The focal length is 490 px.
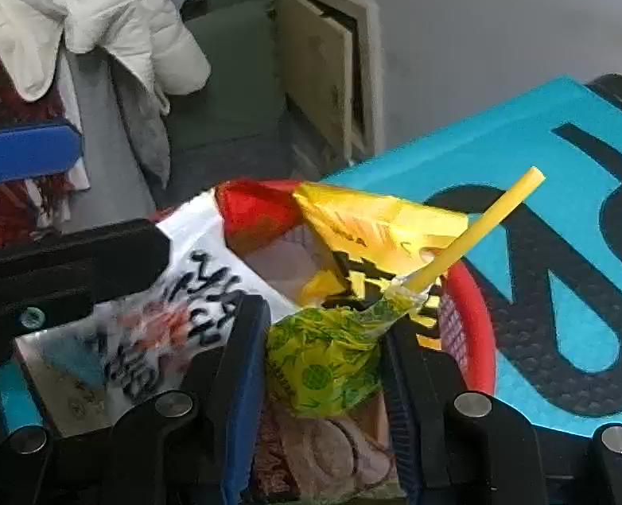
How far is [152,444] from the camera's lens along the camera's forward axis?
73 mm

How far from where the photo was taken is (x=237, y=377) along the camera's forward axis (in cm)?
9.1

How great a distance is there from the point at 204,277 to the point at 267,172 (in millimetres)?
1092

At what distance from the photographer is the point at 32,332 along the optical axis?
87 millimetres

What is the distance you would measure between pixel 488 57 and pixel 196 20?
1.932 feet

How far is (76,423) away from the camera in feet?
0.46

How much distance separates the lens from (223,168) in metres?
1.12

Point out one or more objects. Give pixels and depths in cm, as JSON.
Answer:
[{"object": "lollipop", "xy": [334, 348], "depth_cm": 10.5}]

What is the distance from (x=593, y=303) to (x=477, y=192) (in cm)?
10.2

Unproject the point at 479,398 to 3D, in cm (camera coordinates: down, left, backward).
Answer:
(2.7, -2.9, -8.1)

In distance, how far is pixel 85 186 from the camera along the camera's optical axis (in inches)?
24.55

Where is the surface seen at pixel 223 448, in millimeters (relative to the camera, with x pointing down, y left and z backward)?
(33, 15, -77)

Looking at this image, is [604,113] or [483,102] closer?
[604,113]

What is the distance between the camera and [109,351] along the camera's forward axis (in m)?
0.14

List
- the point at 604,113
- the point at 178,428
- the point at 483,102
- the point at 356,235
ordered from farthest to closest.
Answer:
1. the point at 483,102
2. the point at 604,113
3. the point at 356,235
4. the point at 178,428

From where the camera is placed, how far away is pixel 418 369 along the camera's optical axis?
0.09 meters

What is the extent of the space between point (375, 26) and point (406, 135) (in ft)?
0.67

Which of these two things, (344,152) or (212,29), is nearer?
(212,29)
